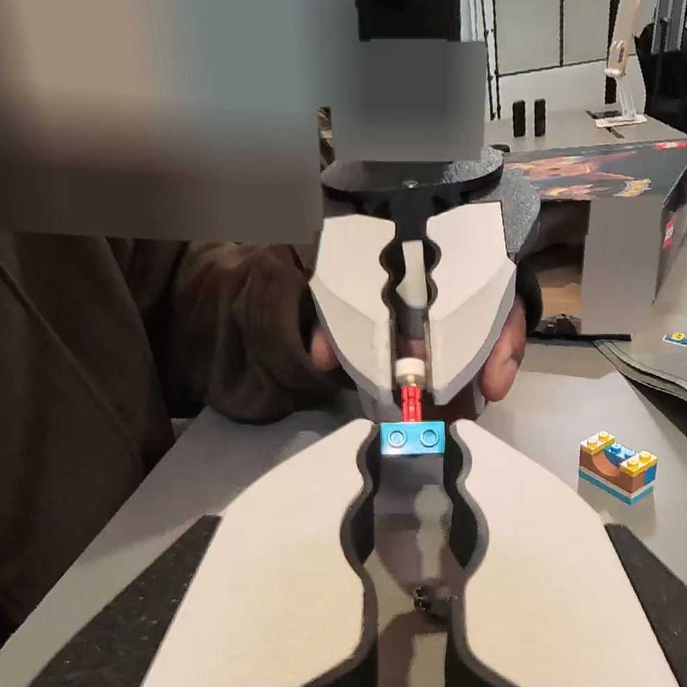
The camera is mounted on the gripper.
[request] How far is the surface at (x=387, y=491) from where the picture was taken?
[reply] 11.1 in
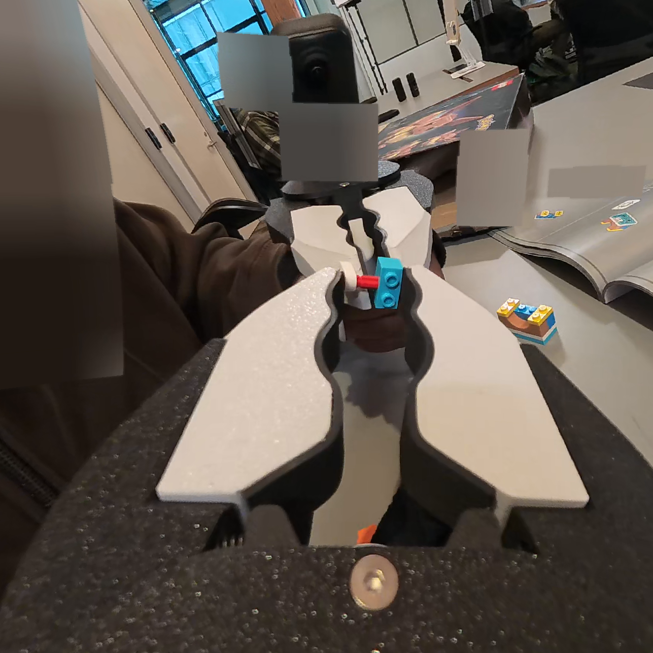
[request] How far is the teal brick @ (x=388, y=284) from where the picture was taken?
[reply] 5.5 in
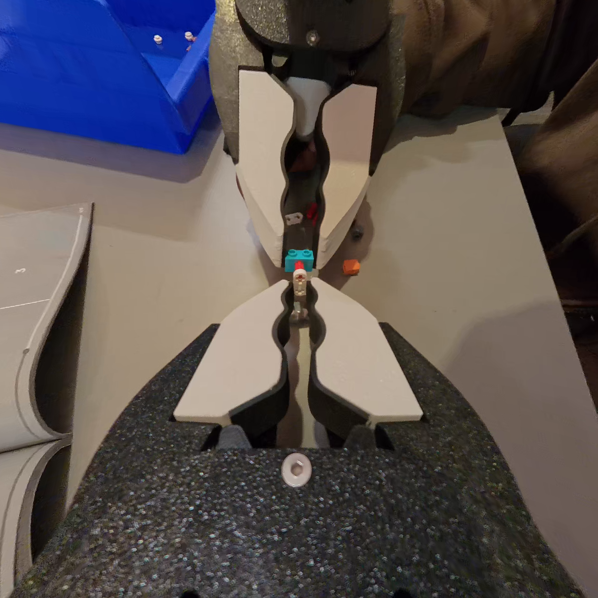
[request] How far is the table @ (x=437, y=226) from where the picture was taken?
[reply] 8.1 in
